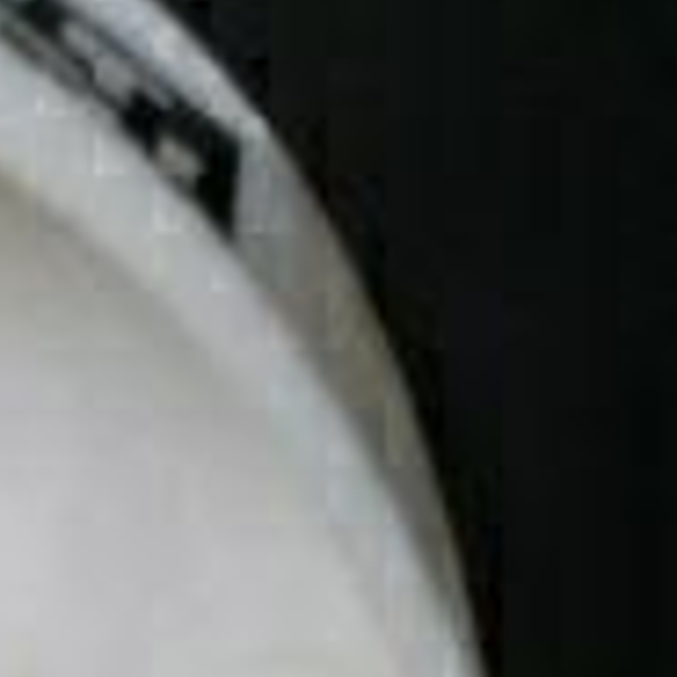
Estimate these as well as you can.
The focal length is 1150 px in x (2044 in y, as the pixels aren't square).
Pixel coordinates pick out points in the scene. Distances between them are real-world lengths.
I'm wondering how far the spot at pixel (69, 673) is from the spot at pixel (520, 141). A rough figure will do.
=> That's roughly 4 cm.
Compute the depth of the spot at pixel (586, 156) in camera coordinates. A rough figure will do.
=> Close to 9 cm.
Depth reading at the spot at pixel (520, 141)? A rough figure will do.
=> The camera is 9 cm from the spot at pixel (520, 141).
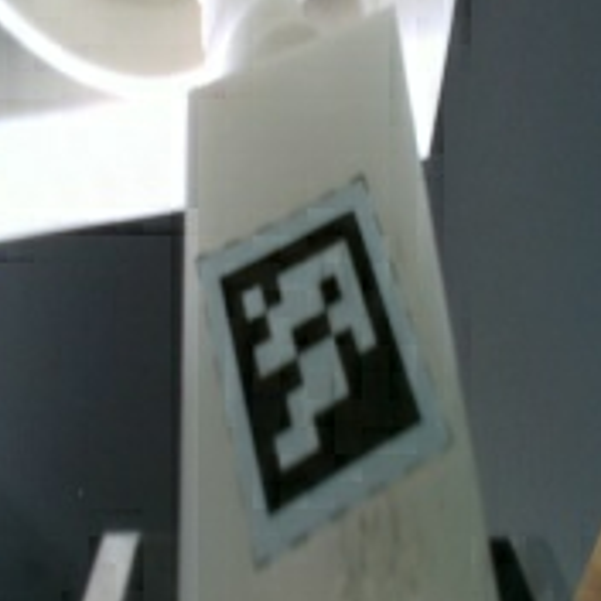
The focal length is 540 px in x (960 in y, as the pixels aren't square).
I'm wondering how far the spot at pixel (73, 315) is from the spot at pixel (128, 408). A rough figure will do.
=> That's roughly 3 cm.
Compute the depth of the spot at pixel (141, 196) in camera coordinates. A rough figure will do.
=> Close to 14 cm.
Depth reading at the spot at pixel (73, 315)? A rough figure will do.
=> The camera is 19 cm from the spot at pixel (73, 315).
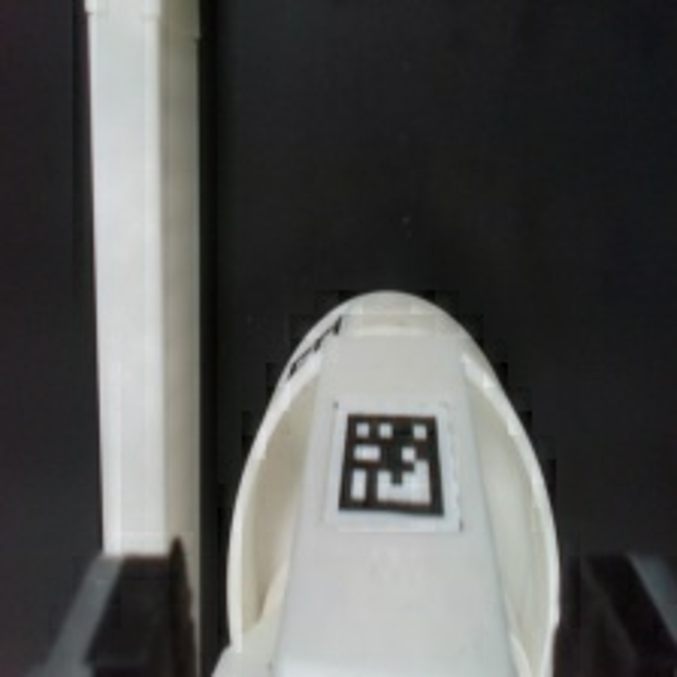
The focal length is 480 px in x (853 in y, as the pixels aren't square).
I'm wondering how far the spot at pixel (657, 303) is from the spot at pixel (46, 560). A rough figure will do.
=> That's roughly 23 cm.
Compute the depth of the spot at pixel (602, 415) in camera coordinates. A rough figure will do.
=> Close to 16 cm.
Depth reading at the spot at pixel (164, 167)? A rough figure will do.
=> The camera is 14 cm from the spot at pixel (164, 167).
